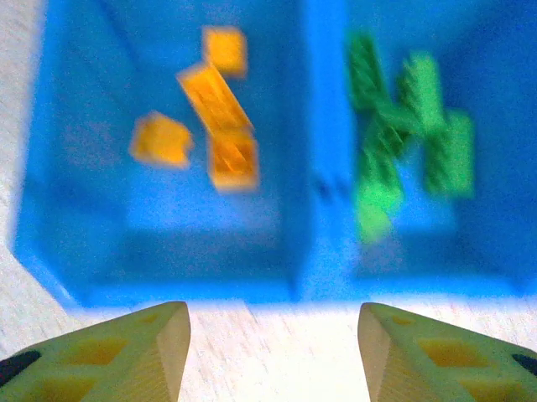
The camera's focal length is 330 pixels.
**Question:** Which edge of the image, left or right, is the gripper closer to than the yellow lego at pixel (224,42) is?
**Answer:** Right.

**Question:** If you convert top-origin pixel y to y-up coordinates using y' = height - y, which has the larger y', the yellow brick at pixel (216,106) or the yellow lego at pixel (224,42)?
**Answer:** The yellow lego.

